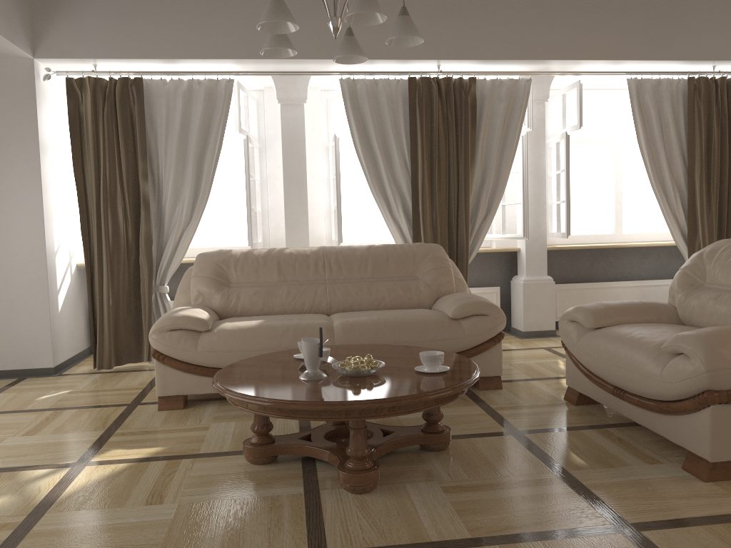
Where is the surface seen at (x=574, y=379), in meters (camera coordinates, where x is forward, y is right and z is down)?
(3.50, 1.16, 0.59)

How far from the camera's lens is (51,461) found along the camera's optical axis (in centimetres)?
286

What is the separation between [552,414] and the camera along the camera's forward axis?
332 centimetres

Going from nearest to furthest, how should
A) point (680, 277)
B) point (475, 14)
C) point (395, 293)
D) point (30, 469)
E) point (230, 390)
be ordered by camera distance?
point (230, 390) → point (30, 469) → point (680, 277) → point (395, 293) → point (475, 14)

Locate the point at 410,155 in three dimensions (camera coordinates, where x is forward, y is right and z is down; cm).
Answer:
(503, 36, -94)

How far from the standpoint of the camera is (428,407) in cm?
239

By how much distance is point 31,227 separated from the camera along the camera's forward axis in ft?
15.1

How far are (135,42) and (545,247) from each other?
12.3 ft

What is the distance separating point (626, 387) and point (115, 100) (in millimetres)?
4035

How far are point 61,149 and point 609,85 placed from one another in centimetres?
489

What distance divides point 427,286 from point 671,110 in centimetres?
280

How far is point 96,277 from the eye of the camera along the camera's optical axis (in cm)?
479

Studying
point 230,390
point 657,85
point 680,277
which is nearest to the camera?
point 230,390

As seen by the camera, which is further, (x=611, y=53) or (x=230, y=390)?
(x=611, y=53)

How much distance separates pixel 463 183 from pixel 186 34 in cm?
237

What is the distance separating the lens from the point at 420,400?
7.55 feet

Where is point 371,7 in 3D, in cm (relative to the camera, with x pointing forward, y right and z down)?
(237, 2, -100)

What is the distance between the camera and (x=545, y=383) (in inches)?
157

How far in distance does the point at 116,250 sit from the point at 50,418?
159cm

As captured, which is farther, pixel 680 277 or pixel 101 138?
pixel 101 138

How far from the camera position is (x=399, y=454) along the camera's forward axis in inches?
111

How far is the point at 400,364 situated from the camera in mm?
2834

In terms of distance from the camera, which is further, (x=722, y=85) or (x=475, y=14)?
(x=722, y=85)
